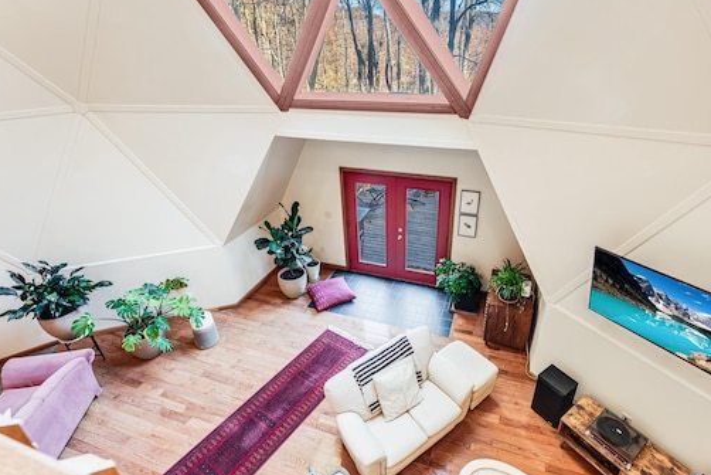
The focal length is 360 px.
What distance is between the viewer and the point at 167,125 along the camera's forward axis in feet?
14.7

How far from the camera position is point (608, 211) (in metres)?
2.83

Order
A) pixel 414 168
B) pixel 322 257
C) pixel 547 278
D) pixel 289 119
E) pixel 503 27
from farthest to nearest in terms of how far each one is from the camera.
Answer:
pixel 322 257, pixel 414 168, pixel 289 119, pixel 547 278, pixel 503 27

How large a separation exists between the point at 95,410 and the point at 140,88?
136 inches

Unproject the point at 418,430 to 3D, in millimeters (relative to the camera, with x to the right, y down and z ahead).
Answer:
(597, 1736, 3348)

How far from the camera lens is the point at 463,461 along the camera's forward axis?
3.40 metres

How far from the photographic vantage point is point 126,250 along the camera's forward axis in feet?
16.2

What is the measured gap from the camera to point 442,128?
3.78m

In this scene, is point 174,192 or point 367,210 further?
point 367,210

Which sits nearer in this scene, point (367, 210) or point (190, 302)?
point (190, 302)

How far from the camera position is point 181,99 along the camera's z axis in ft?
14.0

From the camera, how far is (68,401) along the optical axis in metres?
3.89

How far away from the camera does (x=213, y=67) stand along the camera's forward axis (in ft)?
12.8

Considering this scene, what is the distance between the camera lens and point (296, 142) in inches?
212

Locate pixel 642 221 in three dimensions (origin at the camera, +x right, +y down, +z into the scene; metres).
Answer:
(2.30, -0.13, 2.66)

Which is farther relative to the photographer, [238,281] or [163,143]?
[238,281]

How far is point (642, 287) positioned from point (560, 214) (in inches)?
34.3

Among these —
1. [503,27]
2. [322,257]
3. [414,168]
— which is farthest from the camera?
[322,257]

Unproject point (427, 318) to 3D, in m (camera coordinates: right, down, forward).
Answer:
(1.07, 1.16, 5.26)

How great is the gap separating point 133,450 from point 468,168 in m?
4.82

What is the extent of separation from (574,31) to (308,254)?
4334 mm

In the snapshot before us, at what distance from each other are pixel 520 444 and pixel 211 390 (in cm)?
332

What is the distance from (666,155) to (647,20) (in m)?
0.95
